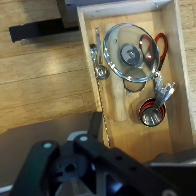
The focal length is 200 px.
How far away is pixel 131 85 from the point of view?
59.3cm

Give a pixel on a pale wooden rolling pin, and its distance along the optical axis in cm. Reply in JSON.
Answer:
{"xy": [119, 95], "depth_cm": 57.1}

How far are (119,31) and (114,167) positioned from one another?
1.723 ft

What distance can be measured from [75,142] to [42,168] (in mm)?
25

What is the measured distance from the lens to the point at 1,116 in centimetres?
120.8

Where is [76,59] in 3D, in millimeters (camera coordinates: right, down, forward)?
(-118, -222, 1161)

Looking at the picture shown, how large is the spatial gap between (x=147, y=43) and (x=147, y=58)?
4.2 centimetres

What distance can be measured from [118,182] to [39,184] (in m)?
0.033

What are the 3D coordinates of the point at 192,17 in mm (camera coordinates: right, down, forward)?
(535, -456, 1089)

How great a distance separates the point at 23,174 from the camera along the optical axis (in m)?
0.092

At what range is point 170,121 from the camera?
634 mm

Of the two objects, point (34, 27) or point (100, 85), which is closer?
point (100, 85)

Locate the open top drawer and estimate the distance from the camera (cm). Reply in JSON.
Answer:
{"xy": [184, 73], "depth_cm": 53.6}

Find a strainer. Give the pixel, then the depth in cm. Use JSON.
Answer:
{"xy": [135, 86], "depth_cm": 59.5}

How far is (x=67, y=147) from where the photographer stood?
0.118 meters

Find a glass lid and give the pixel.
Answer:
(132,55)

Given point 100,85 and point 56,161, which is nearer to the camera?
point 56,161

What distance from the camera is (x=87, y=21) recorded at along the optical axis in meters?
0.569

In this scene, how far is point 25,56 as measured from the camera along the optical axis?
1.178 m

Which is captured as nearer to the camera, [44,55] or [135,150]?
[135,150]

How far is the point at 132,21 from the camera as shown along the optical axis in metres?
0.589
